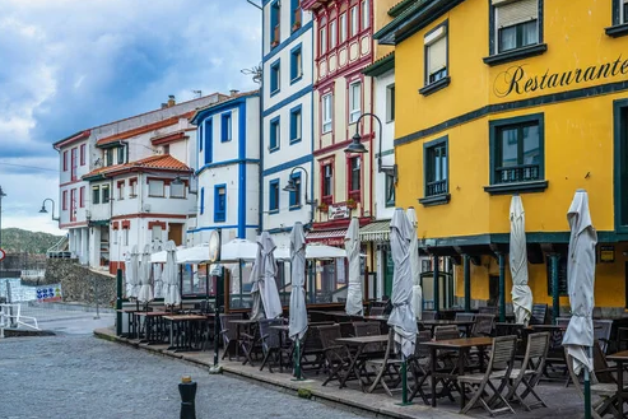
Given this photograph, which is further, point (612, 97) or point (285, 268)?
point (285, 268)

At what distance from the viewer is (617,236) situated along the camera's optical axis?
16.1 meters

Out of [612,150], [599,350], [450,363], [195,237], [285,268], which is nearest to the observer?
[599,350]

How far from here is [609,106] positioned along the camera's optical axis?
16.2 meters

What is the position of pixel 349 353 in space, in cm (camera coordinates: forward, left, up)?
(1329, -55, -224)

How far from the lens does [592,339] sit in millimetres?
9320

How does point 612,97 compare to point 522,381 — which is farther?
point 612,97

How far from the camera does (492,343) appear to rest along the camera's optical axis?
36.1 ft

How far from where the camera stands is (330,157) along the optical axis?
110ft

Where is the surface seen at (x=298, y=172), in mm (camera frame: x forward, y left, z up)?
(36503, 652, 1575)

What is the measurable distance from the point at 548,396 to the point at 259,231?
3010cm

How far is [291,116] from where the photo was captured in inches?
1485

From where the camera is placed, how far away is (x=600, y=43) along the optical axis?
16.4 meters

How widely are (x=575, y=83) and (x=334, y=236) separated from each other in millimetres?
16138

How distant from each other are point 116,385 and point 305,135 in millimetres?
22160

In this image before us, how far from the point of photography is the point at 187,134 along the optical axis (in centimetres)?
5752

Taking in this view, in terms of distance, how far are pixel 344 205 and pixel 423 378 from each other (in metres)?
20.5

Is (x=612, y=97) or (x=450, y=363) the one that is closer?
(x=450, y=363)

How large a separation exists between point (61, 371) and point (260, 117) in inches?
1016

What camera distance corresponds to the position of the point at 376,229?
90.3 ft

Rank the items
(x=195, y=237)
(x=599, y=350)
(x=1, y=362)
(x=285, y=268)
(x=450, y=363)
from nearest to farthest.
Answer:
1. (x=599, y=350)
2. (x=450, y=363)
3. (x=1, y=362)
4. (x=285, y=268)
5. (x=195, y=237)

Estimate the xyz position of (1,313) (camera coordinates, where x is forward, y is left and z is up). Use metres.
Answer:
(30.08, 10.96, -3.67)

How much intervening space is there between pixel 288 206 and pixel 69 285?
30.1 metres
